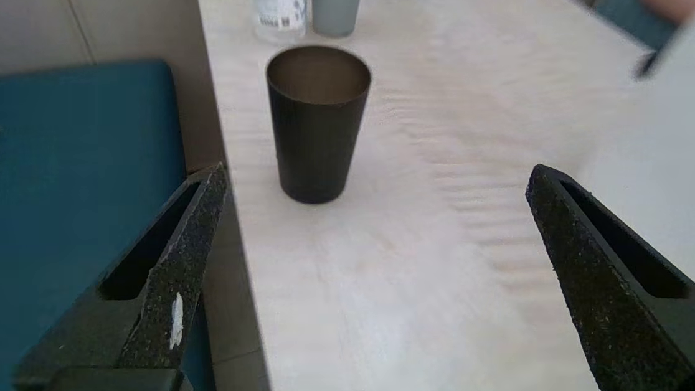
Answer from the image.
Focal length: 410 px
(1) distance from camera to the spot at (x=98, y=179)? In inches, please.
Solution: 28.2
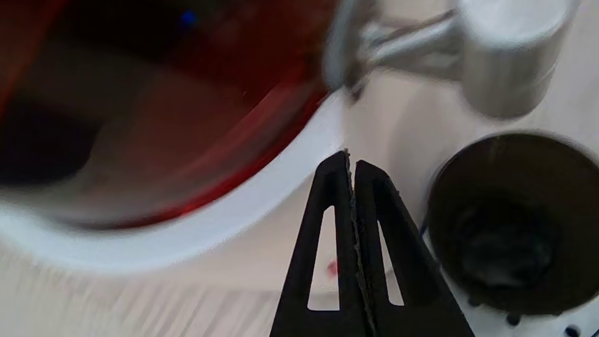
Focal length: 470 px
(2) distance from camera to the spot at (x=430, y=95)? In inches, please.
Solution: 14.8
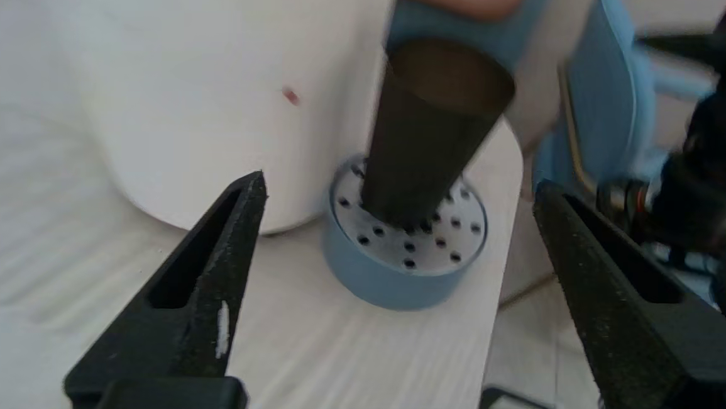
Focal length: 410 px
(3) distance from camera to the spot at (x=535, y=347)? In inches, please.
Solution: 43.5
